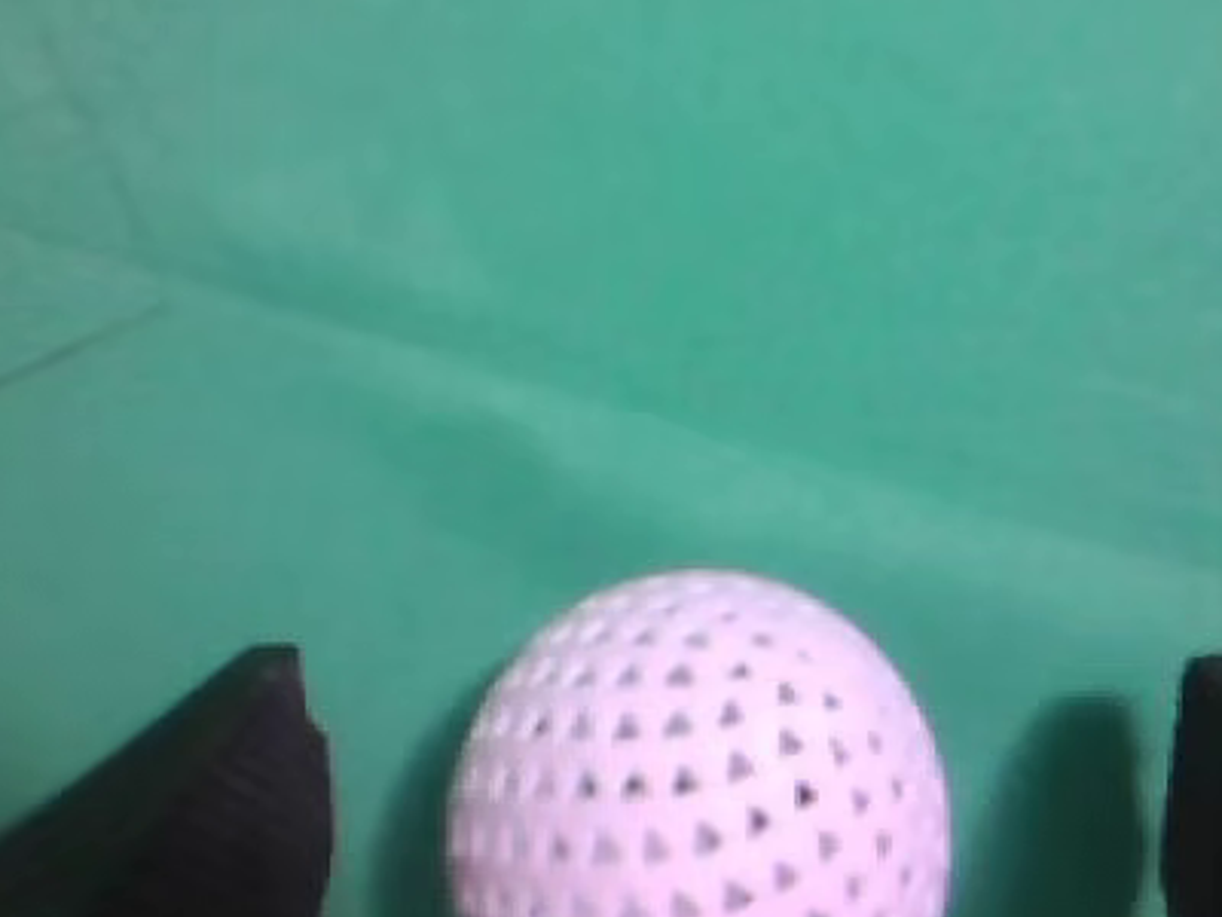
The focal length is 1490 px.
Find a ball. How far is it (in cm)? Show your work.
Location: (701, 814)
Edges: (450, 834), (948, 834)
Size in pixels = 948 - 450 = 498 px
True size ~ 4.0 cm
Depth = focal length * true size / size in pixels = 1490 * 4.0 / 498 = 12.0 cm
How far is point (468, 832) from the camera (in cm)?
12.1
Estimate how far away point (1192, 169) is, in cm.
14.8
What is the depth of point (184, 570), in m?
0.151
